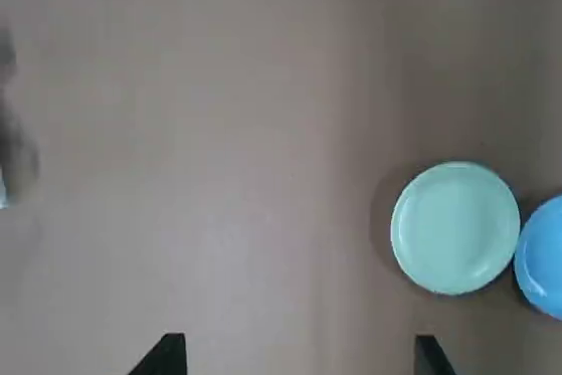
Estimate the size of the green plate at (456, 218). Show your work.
True size: about 20.3 cm
Opposite edges: (455, 162), (455, 295)
Size in the image = 295 - 162 = 133 px
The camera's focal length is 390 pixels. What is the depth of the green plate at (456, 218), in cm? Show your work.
Depth = focal length * true size / size in the image = 390 * 20.3 / 133 = 59.5 cm
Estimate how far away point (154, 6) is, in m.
0.551
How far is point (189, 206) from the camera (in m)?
0.587
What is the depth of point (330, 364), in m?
0.624
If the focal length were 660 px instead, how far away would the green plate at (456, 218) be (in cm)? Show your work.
Depth = focal length * true size / size in the image = 660 * 20.3 / 133 = 100.7 cm
